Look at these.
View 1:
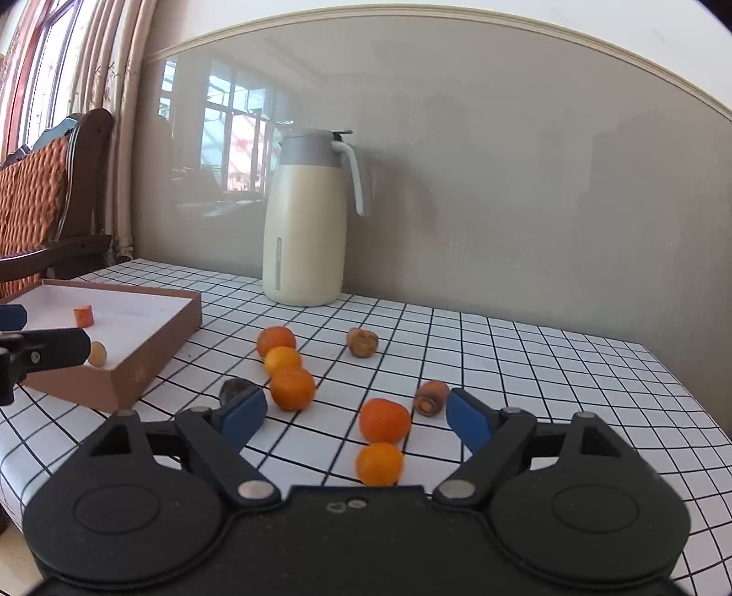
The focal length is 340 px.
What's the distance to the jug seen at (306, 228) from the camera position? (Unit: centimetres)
48.4 centimetres
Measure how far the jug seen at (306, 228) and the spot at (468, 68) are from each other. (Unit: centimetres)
40.0 centimetres
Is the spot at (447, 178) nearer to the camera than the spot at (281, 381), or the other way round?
the spot at (281, 381)
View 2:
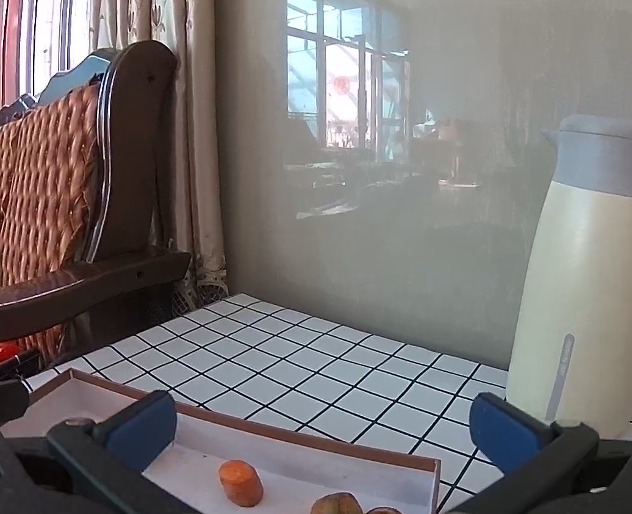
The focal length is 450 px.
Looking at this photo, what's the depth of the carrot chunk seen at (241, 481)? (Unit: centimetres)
27.6 centimetres
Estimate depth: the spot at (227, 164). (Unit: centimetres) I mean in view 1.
63.0 centimetres
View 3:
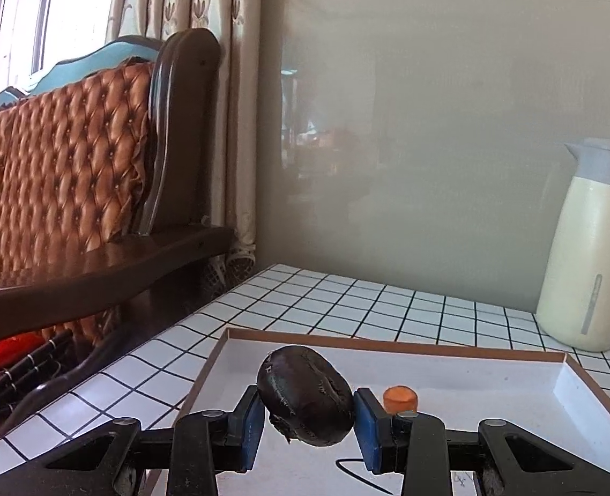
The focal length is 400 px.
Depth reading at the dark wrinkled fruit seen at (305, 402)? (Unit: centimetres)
12.4 centimetres
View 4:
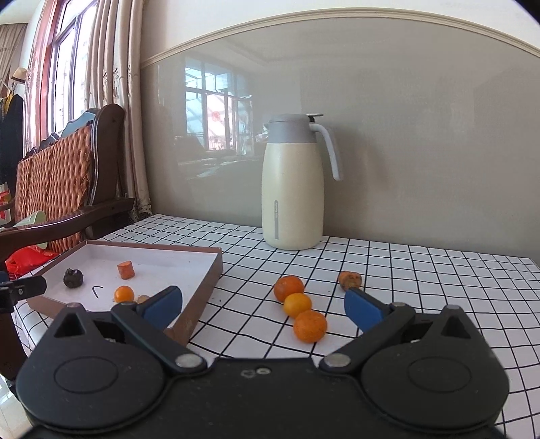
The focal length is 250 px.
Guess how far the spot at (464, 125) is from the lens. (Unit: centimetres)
39.3 centimetres
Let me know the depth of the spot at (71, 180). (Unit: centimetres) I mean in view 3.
59.4 centimetres
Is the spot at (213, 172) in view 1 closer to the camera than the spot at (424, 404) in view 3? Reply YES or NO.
NO
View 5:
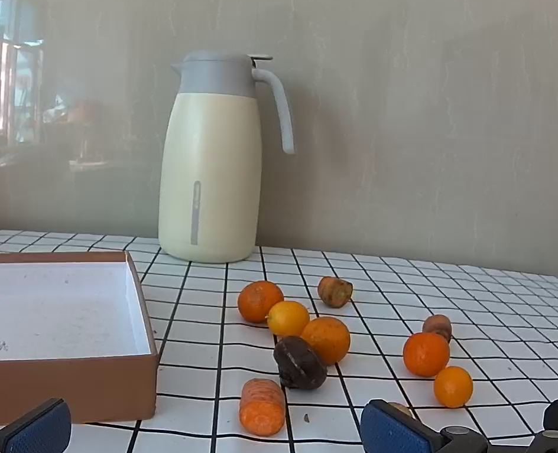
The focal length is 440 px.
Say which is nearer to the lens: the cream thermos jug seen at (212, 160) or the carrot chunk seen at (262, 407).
the carrot chunk
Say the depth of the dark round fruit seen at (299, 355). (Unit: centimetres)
29.2 centimetres
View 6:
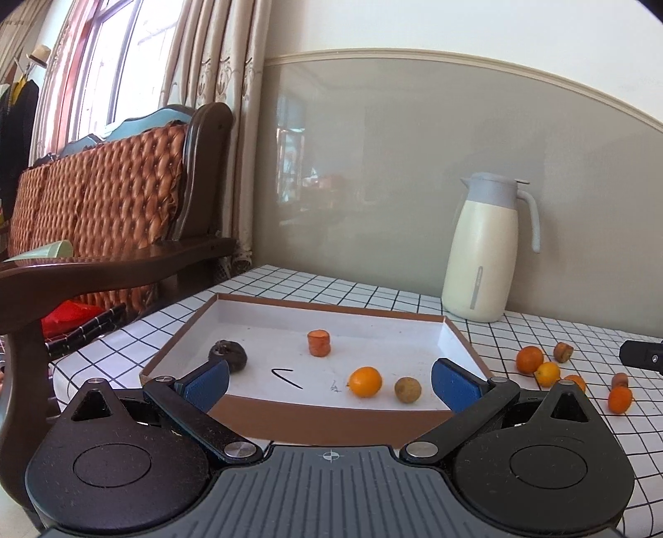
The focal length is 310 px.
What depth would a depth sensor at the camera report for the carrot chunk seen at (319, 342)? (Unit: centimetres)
37.0 centimetres
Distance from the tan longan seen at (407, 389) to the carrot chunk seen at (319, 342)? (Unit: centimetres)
12.4 centimetres
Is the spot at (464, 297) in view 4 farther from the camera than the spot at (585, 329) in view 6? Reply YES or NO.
NO
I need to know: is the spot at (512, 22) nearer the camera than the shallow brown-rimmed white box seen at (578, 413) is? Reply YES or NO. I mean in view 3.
NO
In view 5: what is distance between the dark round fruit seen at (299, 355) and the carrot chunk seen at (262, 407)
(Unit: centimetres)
5.7 centimetres
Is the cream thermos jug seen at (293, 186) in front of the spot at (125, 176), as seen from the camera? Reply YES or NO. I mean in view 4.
YES
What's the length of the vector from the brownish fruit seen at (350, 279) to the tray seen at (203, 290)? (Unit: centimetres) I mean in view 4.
21.4 centimetres
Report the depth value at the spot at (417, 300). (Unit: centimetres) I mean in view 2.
55.2 centimetres
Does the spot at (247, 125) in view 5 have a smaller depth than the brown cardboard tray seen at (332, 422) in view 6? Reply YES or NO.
NO
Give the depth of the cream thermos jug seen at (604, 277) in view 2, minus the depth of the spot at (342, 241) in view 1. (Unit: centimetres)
-23.5 centimetres
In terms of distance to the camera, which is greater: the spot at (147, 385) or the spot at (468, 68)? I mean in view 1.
the spot at (468, 68)
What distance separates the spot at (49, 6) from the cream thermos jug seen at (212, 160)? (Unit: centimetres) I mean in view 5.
41.2 centimetres
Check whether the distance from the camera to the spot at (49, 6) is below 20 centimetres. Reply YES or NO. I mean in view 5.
NO
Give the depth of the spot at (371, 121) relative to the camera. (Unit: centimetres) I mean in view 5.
67.8 centimetres
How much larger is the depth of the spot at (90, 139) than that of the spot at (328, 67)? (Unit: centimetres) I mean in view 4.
16.7 centimetres
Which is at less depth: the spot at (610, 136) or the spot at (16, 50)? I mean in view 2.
the spot at (610, 136)
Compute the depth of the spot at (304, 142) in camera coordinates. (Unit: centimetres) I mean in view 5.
67.6 centimetres
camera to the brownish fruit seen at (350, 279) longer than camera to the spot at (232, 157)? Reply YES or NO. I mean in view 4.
NO
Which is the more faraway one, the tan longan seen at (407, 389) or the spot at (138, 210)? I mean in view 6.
the spot at (138, 210)
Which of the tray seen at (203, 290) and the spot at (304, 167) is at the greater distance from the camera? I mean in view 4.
the spot at (304, 167)
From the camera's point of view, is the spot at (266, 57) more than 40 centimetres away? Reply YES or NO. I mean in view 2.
YES
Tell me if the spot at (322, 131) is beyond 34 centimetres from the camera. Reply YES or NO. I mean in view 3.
YES
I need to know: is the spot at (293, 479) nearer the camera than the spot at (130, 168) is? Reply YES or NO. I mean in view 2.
YES
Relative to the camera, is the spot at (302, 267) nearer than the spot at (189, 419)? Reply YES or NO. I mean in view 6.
NO
